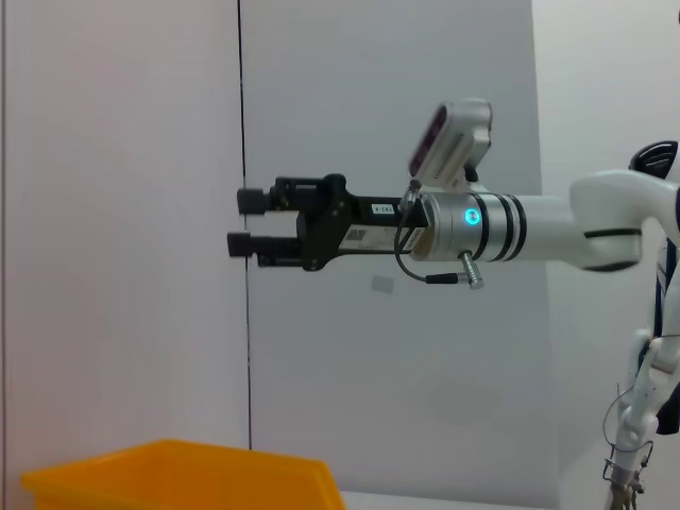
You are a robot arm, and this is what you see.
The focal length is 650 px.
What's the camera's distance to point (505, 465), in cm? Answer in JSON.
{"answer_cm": 76.4}

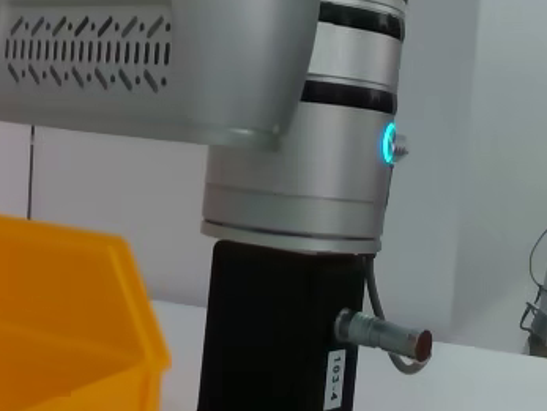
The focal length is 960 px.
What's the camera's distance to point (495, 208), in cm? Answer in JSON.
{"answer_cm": 234.3}

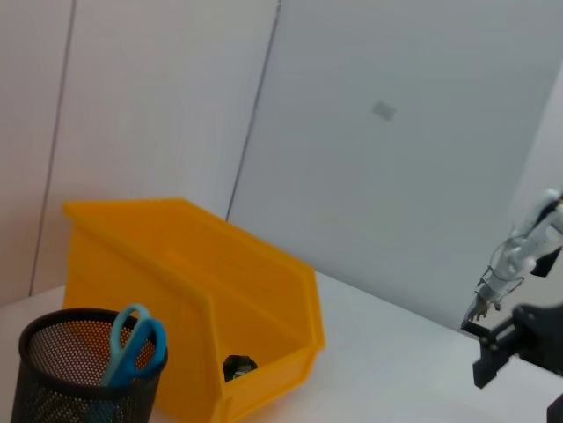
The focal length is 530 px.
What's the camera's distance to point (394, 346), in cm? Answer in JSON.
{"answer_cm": 65.2}

